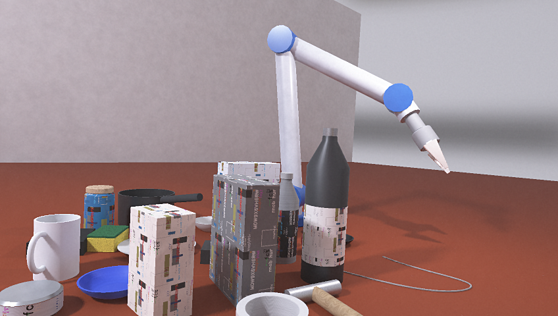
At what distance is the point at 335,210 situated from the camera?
66.6 centimetres

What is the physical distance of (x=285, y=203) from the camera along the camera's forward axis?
777 mm

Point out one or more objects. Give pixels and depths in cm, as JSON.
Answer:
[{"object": "sponge", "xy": [106, 238], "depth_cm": 79.6}, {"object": "box", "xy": [243, 236], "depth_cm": 54.6}]

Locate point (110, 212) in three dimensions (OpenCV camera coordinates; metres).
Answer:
(-0.445, 0.146, 0.909)

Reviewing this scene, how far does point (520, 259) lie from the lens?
2.987 feet

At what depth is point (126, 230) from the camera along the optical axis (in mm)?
871

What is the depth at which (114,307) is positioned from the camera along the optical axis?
0.55m

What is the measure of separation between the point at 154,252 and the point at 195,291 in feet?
0.56

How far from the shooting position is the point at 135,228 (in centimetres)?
53.6

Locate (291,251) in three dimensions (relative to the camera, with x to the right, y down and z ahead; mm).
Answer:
(30, 214, 789)

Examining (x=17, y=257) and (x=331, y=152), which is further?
(x=17, y=257)

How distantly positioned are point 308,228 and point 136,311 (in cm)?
33.3

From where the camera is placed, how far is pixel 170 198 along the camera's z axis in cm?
100.6

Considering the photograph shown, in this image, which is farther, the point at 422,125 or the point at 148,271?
the point at 422,125

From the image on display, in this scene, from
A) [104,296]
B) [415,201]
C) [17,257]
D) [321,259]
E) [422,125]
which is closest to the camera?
[104,296]

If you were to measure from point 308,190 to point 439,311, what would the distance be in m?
0.31

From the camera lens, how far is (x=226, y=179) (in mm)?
618

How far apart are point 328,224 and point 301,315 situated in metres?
0.23
